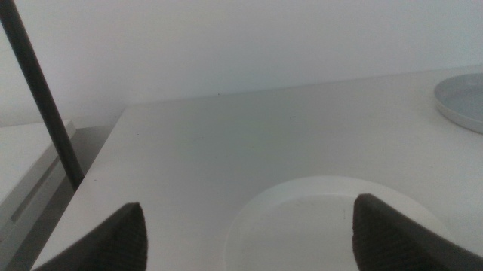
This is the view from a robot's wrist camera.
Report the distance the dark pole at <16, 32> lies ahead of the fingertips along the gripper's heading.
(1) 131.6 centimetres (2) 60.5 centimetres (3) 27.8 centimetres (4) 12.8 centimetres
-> 3
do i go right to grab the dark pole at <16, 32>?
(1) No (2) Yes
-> 1
